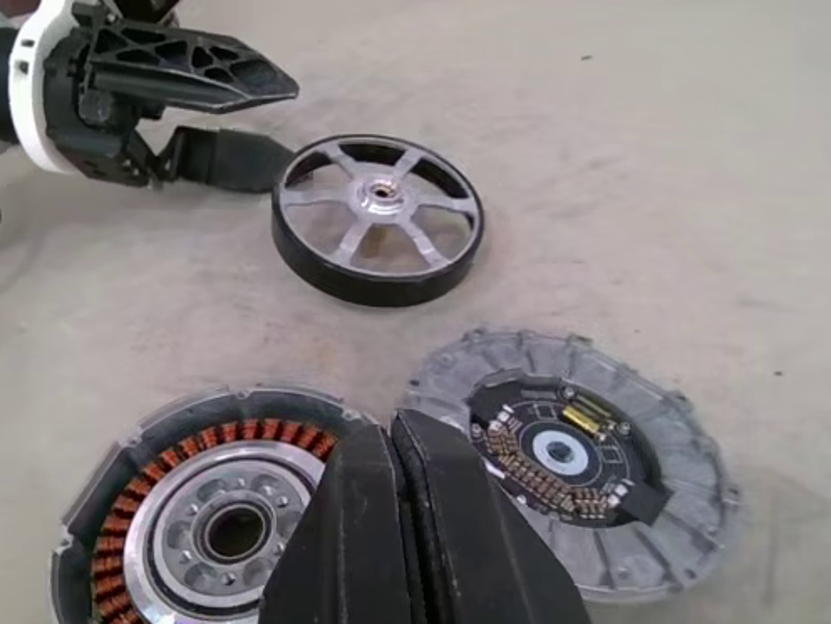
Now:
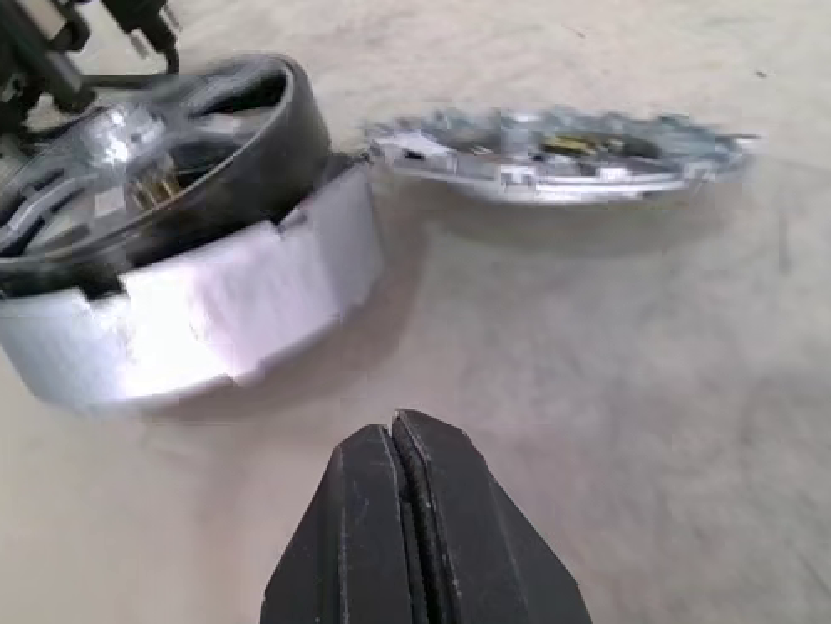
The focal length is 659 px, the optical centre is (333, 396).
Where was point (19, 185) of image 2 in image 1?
moved
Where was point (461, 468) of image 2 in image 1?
on the gripper
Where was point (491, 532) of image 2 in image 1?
on the gripper
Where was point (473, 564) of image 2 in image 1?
on the gripper
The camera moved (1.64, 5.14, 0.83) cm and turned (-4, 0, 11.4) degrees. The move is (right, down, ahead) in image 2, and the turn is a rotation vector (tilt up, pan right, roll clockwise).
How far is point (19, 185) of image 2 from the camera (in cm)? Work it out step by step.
Match in image 1: it moved, so can't triangulate
Estimated depth ~ 14.9 cm
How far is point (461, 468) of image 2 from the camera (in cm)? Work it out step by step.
Match in image 1: it moves with the camera, so can't triangulate
Estimated depth ~ 7.6 cm
